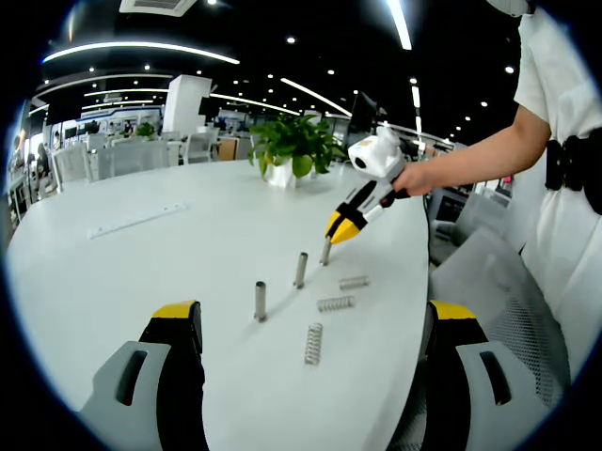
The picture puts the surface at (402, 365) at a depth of 6.9 in.
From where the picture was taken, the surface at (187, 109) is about 156.1 in away.
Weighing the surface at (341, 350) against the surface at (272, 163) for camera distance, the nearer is the surface at (341, 350).
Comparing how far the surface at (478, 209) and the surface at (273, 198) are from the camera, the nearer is the surface at (273, 198).
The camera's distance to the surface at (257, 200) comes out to 23.8 in.
